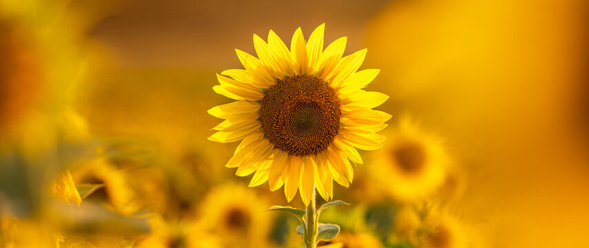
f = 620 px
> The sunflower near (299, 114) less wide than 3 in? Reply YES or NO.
NO
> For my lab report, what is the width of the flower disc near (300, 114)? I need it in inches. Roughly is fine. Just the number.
3
